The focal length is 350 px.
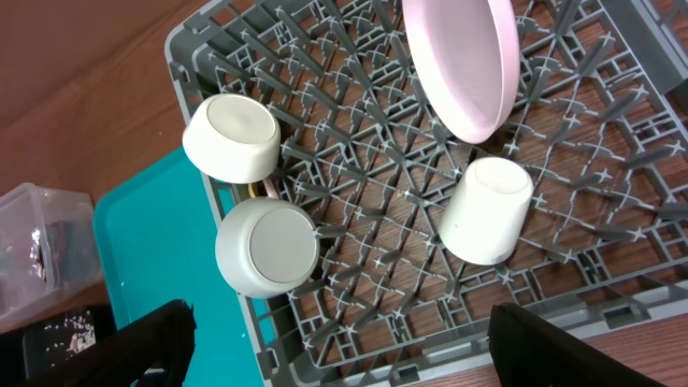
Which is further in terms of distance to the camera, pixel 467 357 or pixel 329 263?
pixel 329 263

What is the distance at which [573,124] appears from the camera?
296 mm

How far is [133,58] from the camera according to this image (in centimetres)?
62.6

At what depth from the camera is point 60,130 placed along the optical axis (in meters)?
0.680

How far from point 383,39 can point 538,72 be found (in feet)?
0.651

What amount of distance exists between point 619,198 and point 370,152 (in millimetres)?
259

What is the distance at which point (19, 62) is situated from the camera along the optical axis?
61.8 cm

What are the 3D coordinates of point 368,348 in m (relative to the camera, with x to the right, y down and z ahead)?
(0.033, 0.187, 0.414)

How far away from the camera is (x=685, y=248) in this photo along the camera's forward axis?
316 mm

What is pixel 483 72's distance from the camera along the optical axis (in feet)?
1.019

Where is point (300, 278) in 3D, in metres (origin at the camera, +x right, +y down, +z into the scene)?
(-0.043, 0.094, 0.376)

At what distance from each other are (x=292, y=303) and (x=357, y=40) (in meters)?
0.347

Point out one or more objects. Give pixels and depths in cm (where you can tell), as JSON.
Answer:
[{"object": "grey rack", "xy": [602, 161]}, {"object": "plate", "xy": [462, 65], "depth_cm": 33.7}]

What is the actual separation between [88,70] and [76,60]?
0.078 feet

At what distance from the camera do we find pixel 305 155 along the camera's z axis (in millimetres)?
439

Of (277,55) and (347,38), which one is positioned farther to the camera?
(277,55)

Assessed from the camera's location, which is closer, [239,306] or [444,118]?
[444,118]

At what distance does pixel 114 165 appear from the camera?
618 mm
